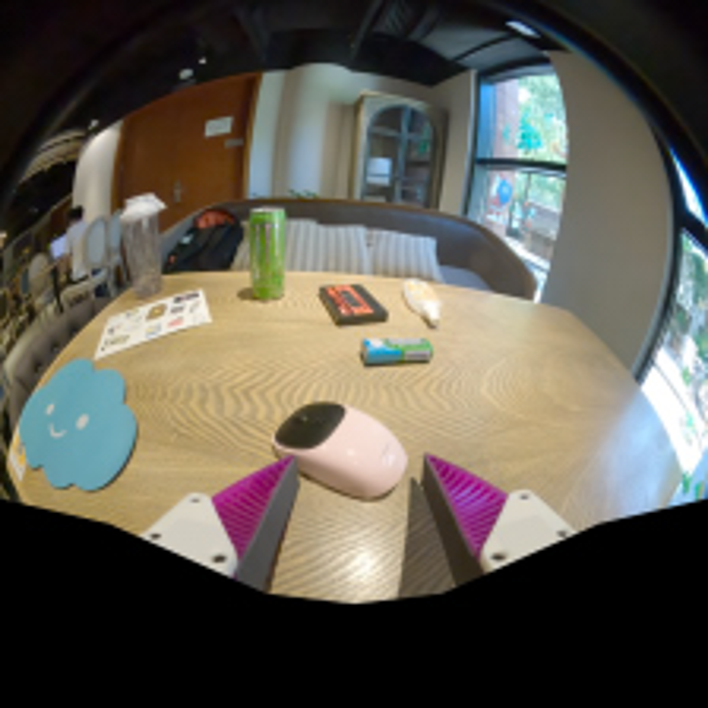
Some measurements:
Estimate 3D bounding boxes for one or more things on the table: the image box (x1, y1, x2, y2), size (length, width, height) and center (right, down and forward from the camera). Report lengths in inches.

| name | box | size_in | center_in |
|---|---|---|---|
| pink computer mouse | [272, 401, 408, 499] | [3.7, 2.3, 1.4] | [-0.4, 2.9, 7.9] |

